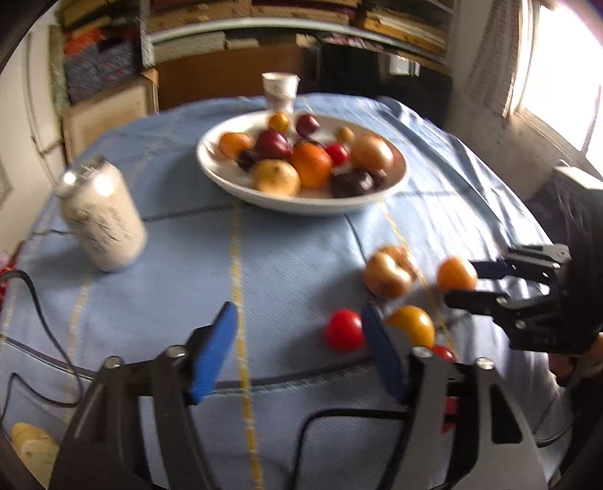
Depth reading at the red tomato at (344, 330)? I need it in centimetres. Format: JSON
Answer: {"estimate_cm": 13.1}
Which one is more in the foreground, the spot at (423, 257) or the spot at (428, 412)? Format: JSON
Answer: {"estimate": "spot at (428, 412)"}
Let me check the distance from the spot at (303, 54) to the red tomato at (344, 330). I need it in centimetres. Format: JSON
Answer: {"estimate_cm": 132.6}
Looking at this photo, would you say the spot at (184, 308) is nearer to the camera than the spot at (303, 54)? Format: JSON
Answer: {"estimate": true}
